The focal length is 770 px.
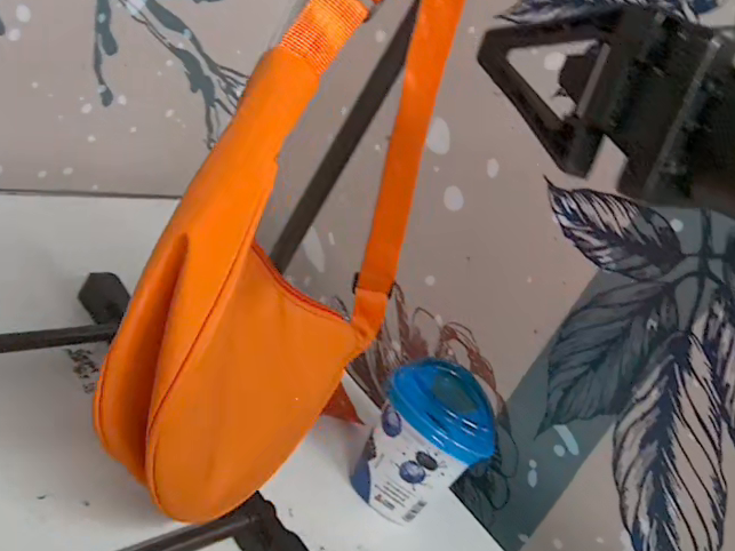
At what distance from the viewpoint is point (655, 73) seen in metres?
0.300

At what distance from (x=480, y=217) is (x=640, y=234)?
0.500 ft

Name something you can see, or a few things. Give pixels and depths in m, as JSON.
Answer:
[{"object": "blue-lidded cup", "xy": [425, 441], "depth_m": 0.618}, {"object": "bag", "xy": [221, 358], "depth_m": 0.410}]

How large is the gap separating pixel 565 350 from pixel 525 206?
0.128m

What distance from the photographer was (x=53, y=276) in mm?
656

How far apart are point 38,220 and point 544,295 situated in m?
0.480

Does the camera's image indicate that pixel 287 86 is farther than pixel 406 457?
No

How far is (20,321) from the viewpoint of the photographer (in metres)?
0.590

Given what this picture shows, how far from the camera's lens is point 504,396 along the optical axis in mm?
765

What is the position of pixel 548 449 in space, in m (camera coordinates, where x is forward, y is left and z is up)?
(0.743, -0.163, -0.148)

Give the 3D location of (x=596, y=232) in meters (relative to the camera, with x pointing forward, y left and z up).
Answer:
(0.692, -0.196, 0.038)

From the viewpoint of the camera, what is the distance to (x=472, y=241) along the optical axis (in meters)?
0.769

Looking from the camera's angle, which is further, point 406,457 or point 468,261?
point 468,261

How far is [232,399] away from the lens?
1.425ft

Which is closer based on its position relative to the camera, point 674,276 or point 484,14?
point 674,276

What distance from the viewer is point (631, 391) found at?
0.690 metres

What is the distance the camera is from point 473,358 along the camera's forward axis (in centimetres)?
78.3

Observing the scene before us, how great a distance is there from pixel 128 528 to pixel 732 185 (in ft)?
1.314
